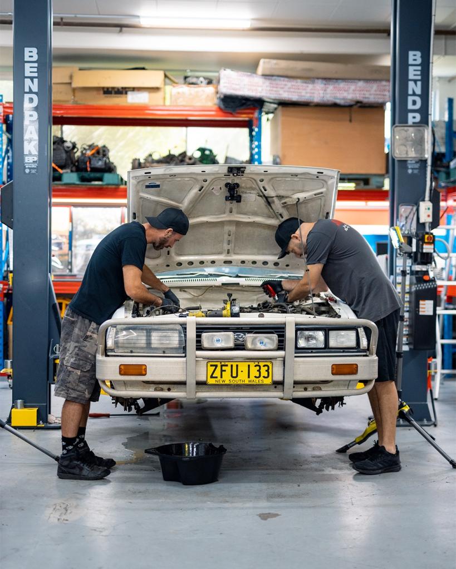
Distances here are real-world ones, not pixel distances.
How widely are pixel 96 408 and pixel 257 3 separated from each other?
5234mm

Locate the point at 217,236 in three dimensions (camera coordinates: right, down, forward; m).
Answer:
(-0.07, -0.36, 4.89)

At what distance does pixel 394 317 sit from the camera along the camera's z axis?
3867mm

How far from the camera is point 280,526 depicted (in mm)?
2902

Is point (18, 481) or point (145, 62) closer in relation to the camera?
point (18, 481)

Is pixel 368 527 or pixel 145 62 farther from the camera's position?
pixel 145 62

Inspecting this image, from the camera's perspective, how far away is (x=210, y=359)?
3.39 m

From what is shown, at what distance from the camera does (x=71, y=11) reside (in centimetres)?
834

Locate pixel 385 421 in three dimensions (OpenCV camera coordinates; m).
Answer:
(0.91, 0.79, 3.80)

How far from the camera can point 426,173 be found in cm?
509

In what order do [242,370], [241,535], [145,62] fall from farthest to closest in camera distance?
[145,62] > [242,370] > [241,535]

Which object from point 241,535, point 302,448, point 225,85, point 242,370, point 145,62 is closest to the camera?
point 241,535

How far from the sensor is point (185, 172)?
14.0ft

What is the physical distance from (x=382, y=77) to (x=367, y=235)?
2.04 metres

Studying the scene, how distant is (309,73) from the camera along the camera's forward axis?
7938 mm

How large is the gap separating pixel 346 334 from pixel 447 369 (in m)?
4.77

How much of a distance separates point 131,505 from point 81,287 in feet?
4.14

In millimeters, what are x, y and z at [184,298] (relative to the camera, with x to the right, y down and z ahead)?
(-320, 103, 4844)

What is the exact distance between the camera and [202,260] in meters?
4.94

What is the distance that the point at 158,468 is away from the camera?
3.86 meters

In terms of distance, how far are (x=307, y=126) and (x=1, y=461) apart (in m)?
5.48

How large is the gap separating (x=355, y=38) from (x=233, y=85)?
2.29 meters

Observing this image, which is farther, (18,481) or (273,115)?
(273,115)
